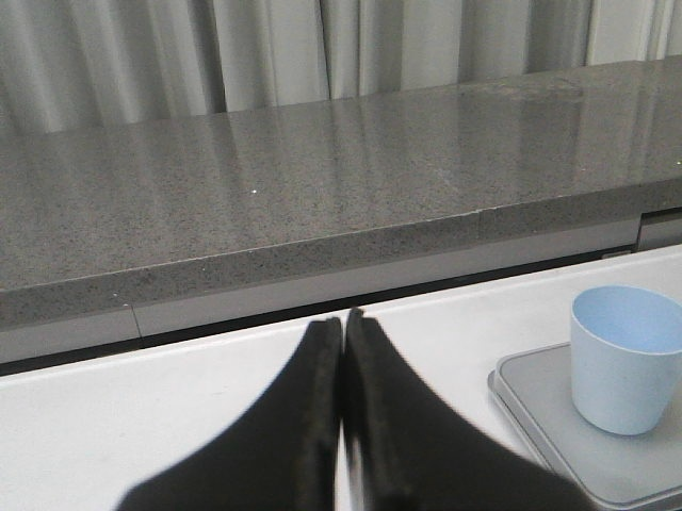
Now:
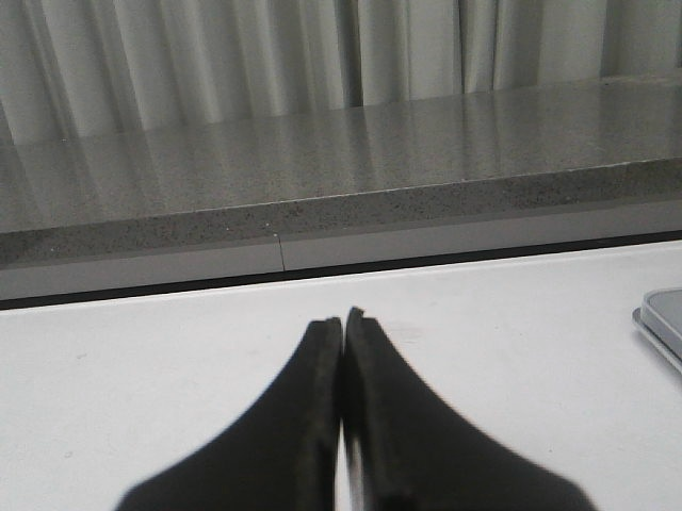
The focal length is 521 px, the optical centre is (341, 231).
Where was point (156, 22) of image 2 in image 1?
out of view
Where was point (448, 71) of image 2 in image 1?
[313, 77]
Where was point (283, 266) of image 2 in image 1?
[139, 332]
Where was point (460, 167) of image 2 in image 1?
[326, 214]
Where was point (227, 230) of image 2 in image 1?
[67, 304]
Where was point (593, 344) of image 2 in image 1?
hidden
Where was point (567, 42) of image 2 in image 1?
[426, 48]
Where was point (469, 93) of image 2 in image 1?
[336, 99]
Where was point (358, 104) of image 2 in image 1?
[222, 109]
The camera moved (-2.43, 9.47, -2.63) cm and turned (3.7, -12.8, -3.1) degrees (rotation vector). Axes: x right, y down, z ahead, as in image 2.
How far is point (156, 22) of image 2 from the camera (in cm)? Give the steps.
Same point in image 1: out of view, so can't triangulate
Estimated depth ≈ 109.6 cm
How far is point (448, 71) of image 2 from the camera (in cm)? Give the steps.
Same point in image 1: (313, 77)
Lens distortion: small
With the camera's turn undone = (313, 77) rotated by (-3.7, 12.8, 3.1) degrees = (437, 113)
Disparity in y = 113 - 71 = 42 px
Pixels from centre = 113 - 231 = -118 px
Depth = (focal length · move down - pixels from centre · move ahead) / disparity = (521 · 9.47 - (-118) · (-2.63)) / 42 = (4933.87 - 310.34) / 42 = 4623.53 / 42 = 110.1 cm
